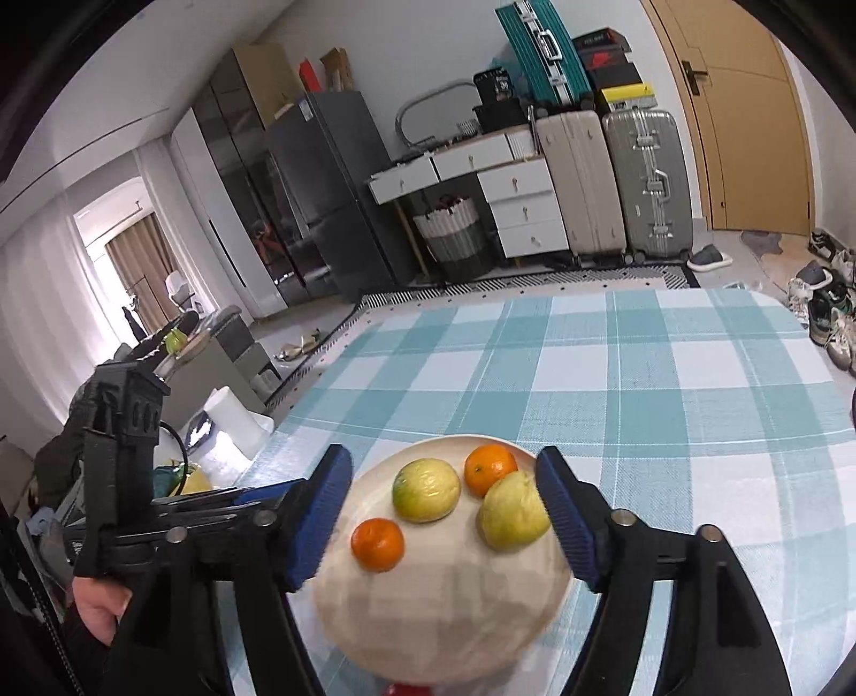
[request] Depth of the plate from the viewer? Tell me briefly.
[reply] 17.2 centimeters, roughly.
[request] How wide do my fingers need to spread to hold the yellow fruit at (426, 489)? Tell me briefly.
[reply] Best guess: 4.8 centimeters.
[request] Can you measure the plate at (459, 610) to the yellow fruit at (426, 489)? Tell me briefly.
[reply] Around 8.8 centimeters.
